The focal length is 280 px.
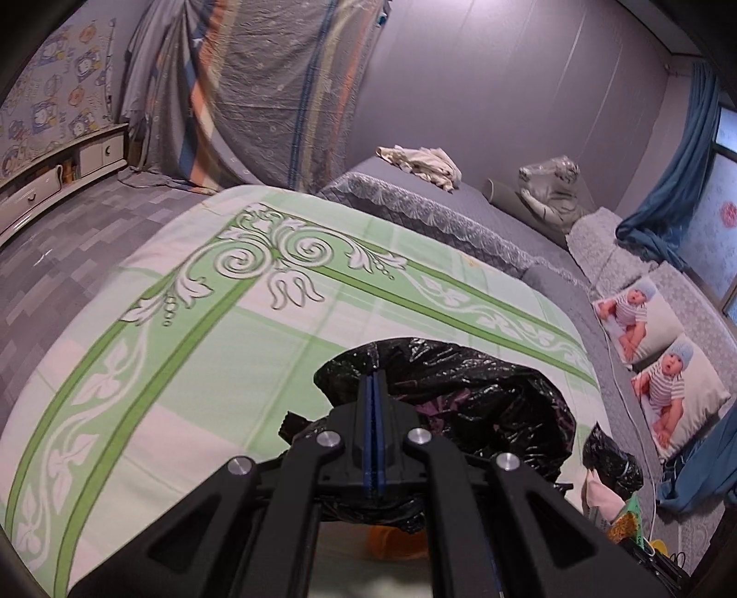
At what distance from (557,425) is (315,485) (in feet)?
0.356

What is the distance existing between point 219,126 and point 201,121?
158 mm

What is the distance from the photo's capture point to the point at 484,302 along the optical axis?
39.8cm

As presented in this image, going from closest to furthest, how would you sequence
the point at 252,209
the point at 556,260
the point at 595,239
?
the point at 252,209, the point at 556,260, the point at 595,239

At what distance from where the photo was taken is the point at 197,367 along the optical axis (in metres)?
0.201

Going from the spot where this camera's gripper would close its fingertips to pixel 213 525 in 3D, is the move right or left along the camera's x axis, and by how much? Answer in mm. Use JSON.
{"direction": "left", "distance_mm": 34}

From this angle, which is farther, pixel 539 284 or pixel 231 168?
pixel 231 168

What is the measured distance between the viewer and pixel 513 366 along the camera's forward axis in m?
0.125

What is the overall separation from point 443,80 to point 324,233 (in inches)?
74.25

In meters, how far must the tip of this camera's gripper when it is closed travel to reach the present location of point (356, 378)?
0.008

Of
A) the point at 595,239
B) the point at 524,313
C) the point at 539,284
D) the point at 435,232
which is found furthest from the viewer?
the point at 595,239

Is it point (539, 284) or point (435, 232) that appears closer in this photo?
point (539, 284)

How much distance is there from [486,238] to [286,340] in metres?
1.117

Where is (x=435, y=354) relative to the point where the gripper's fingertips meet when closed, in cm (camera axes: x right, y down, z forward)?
(3.3, -1.4, 0.7)

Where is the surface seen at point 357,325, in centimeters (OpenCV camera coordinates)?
(-1.2, 1.3, 29.1)

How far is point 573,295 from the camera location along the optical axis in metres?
0.986

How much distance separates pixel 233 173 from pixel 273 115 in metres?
0.467

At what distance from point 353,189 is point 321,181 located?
599 millimetres

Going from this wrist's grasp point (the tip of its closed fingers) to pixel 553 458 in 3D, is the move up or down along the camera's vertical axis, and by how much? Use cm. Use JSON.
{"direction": "down", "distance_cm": 3.4}

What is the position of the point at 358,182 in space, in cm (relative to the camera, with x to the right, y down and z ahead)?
(-4.3, -54.9, 110.1)

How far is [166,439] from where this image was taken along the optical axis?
0.494 feet

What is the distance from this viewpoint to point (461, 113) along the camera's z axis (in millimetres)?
1528

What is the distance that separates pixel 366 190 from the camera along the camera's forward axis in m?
1.108

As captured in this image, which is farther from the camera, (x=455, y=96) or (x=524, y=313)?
(x=455, y=96)

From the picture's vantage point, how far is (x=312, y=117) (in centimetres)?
131.3

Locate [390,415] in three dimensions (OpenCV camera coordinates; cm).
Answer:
(0.7, 3.5, 9.2)

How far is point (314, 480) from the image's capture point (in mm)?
63
